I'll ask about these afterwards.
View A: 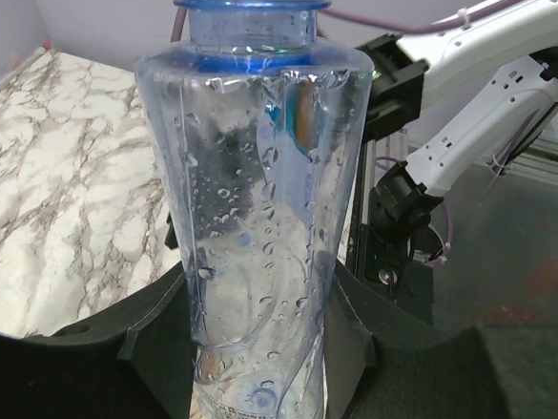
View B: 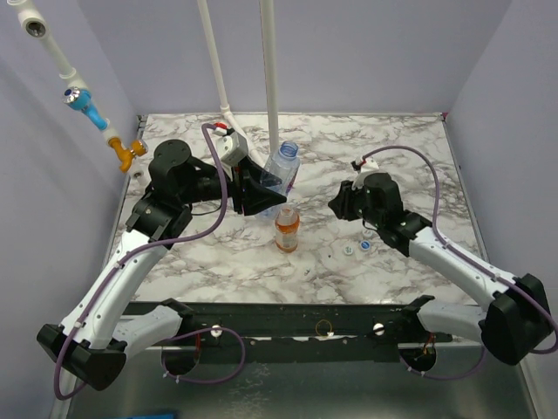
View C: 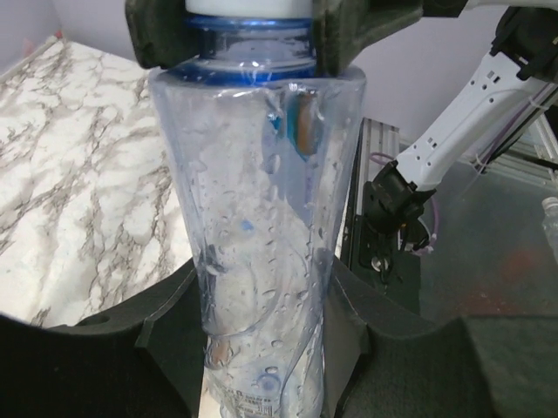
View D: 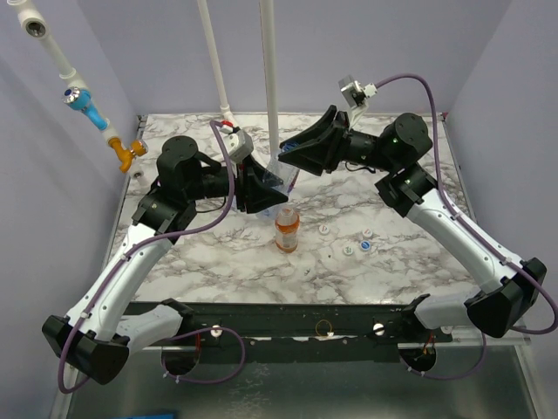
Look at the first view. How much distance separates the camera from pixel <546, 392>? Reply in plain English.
Somewhere near 3.0 centimeters.
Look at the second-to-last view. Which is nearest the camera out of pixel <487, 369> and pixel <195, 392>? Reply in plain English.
Pixel <487, 369> is nearer.
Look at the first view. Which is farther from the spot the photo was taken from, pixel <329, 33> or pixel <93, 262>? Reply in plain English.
Probably pixel <329, 33>.
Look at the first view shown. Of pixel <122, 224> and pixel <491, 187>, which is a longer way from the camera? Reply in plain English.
The farther one is pixel <491, 187>.
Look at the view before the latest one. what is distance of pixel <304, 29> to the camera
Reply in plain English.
It's 7.4 centimeters away.
